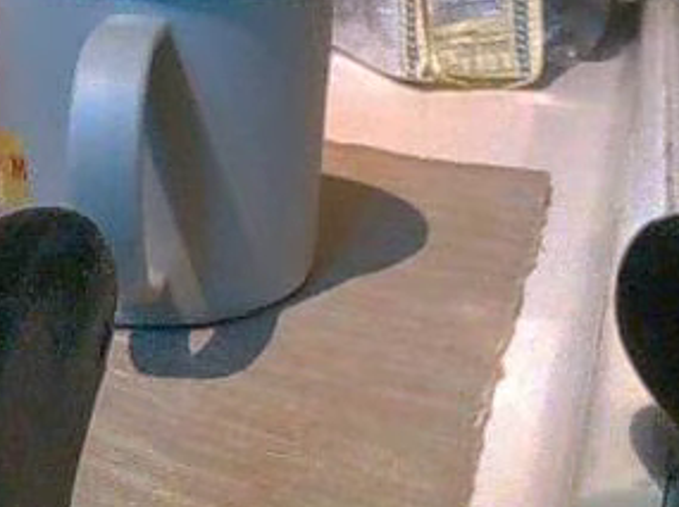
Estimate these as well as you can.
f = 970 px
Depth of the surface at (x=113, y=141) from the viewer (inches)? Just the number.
6.0

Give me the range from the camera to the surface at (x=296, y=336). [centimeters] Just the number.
20.7

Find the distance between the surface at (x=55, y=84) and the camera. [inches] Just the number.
7.1

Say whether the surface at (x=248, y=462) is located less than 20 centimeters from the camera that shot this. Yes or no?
yes

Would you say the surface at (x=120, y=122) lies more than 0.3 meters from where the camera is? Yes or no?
no

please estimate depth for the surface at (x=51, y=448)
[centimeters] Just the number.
8.2

